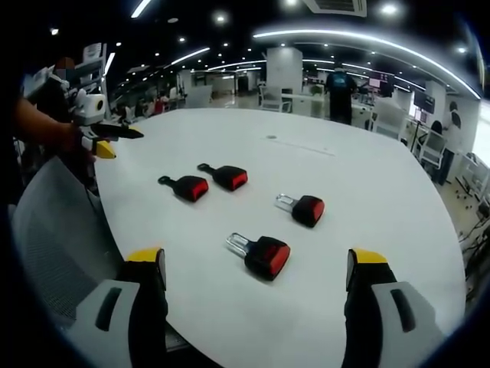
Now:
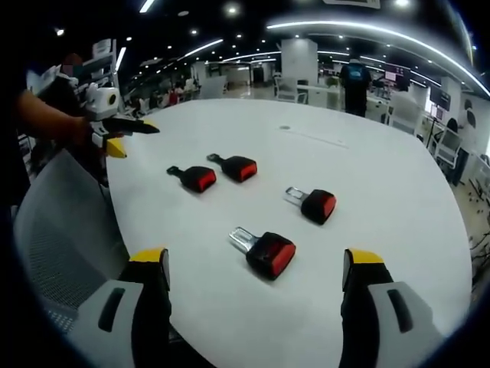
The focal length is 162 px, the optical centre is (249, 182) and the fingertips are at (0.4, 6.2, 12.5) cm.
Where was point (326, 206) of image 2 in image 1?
[315, 210]
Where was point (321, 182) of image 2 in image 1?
[309, 188]
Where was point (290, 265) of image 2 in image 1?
[286, 266]
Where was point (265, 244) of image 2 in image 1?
[262, 248]
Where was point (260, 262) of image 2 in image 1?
[258, 264]
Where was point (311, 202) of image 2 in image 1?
[301, 207]
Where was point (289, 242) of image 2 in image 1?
[284, 245]
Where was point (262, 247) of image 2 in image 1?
[259, 250]
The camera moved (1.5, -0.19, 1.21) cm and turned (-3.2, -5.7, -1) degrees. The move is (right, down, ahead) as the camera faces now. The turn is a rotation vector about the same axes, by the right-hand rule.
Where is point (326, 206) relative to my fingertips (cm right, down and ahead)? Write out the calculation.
Same point in image 1: (315, 210)
Lens distortion: small
Corrected for the turn = (315, 210) rotated by (3.2, 5.7, 1) degrees = (334, 203)
Shift in x = 334 − 326 = 8 px, too small to triangulate
Estimated depth ≈ 23.2 cm
Right of the camera ≈ 12.1 cm
Down from the camera ≈ 3.9 cm
From the fingertips = (right, down, depth) − fingertips = (12.1, 3.9, 23.2) − (0.4, 6.2, 12.5) = (11.7, -2.3, 10.7) cm
Between the fingers? no
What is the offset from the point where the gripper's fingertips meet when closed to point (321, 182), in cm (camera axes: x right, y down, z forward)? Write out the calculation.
Same point in image 1: (309, 188)
Lens distortion: small
Corrected for the turn = (309, 188) rotated by (3.2, 5.7, 1) degrees = (328, 180)
Shift in x = 328 − 321 = 7 px, too small to triangulate
Estimated depth ≈ 32.8 cm
Right of the camera ≈ 15.8 cm
Down from the camera ≈ 0.0 cm
From the fingertips = (right, down, depth) − fingertips = (15.8, 0.0, 32.8) − (0.4, 6.2, 12.5) = (15.4, -6.2, 20.3) cm
Between the fingers? no
